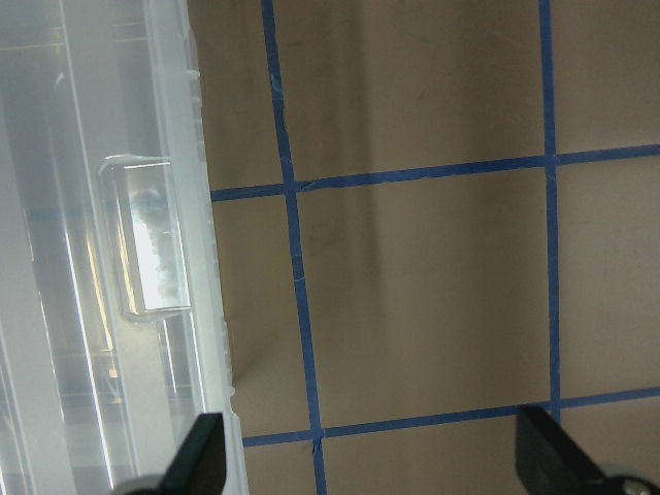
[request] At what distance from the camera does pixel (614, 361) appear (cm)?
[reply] 47.1 centimetres.
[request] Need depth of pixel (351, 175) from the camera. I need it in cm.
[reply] 42.7 centimetres.
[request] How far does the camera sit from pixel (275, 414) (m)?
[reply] 0.460 metres.
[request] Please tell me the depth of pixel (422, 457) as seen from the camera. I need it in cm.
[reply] 47.6 centimetres.
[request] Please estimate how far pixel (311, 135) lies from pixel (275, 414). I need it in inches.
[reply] 10.4 inches.
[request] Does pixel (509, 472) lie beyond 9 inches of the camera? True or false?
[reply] True.
